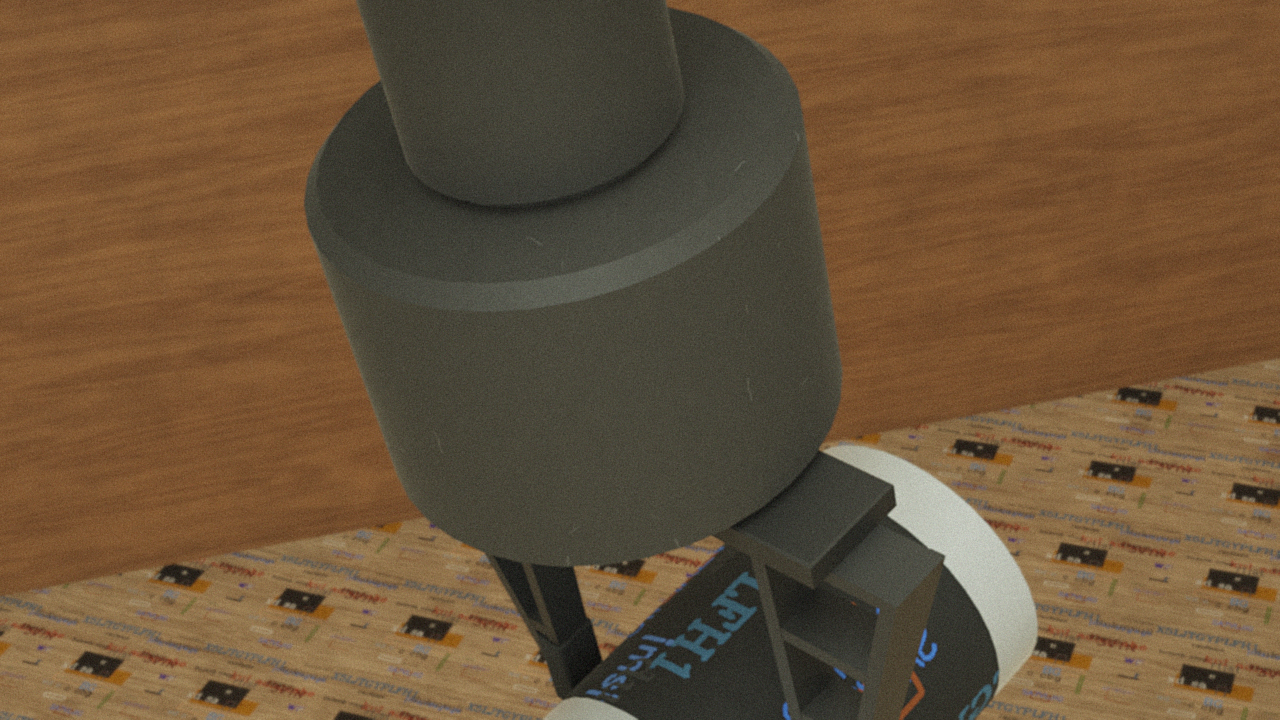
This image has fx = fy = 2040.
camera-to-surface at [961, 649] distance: 44 centimeters
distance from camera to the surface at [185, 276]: 206 centimeters
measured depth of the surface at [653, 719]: 41 centimeters
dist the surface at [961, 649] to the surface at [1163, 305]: 195 centimeters
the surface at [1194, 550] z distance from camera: 211 centimeters
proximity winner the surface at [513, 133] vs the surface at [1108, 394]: The surface at [513, 133]
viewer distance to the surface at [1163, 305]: 232 centimeters
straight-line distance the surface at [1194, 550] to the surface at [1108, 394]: 30 centimeters
